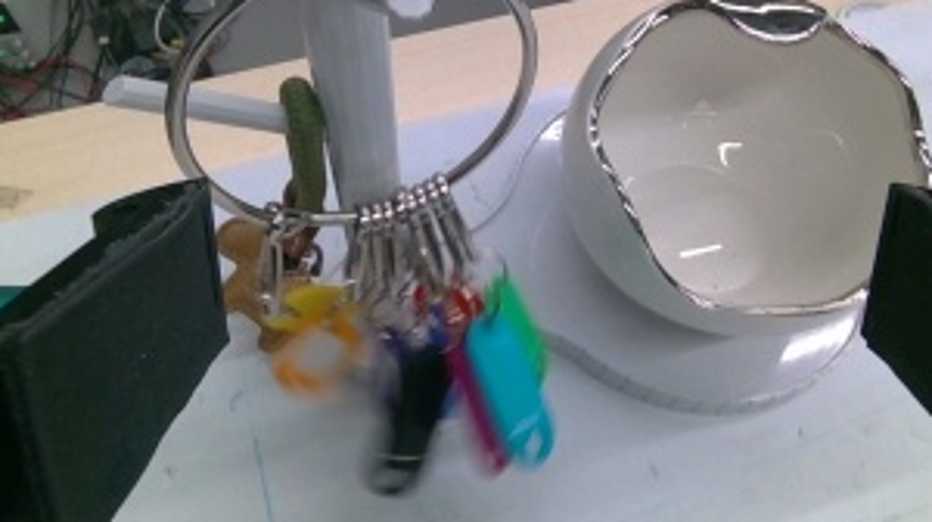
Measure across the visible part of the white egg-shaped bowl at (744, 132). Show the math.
Real span: about 12.4 cm
Opposite edges: (651, 310), (825, 15)
Span in the image = sqrt((825 - 651)^2 + (310 - 15)^2) = 342 px
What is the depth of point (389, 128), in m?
0.183
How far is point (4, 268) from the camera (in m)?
0.297
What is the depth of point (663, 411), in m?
0.277
